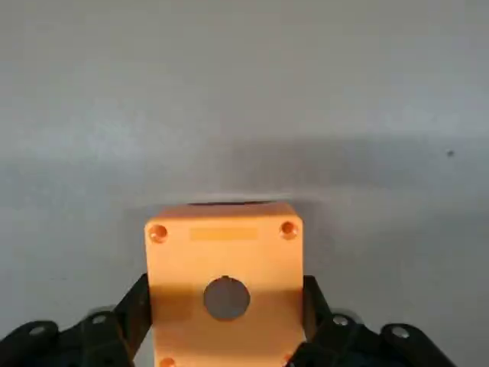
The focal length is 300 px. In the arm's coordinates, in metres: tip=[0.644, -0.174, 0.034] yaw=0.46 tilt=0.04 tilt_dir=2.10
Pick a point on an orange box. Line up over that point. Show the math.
Orange box: pixel (226, 260)
Going straight down, the gripper lands at: (230, 283)
Error right in the image ≈ 0.000 m
Error up in the image ≈ 0.020 m
Image right, in the arm's axes = (cos(yaw), sin(yaw)) = (cos(0.46), sin(0.46)) = (0.896, 0.444)
Image up, in the arm's axes = (-sin(yaw), cos(yaw)) = (-0.444, 0.896)
Move = error right · image right + error up · image up = 0.000 · (0.896, 0.444) + 0.020 · (-0.444, 0.896) = (-0.009, 0.018) m
New position = tip + move = (0.644, -0.174) + (-0.009, 0.018) = (0.635, -0.156) m
Length of the move = √((-0.009)² + 0.018²) = 0.02012 m
Lined up before the move (within 0.02 m)? 0.02012 ≥ 0.02, so no
